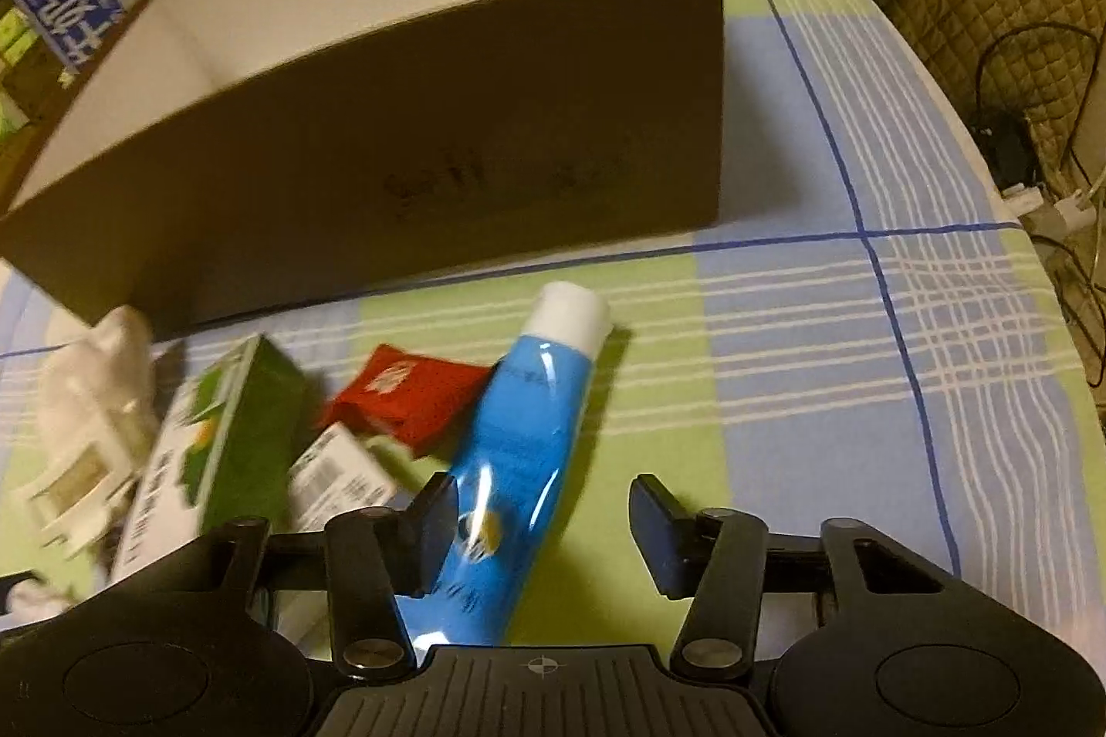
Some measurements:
> What's the grasp width for the white cap @ 566,314?
2.7 cm
> depth of the red packet @ 404,394
19.4 cm
> Judging from the image, how far is the red packet @ 404,394 from the blue hand-cream tube @ 511,461?
4.3 cm
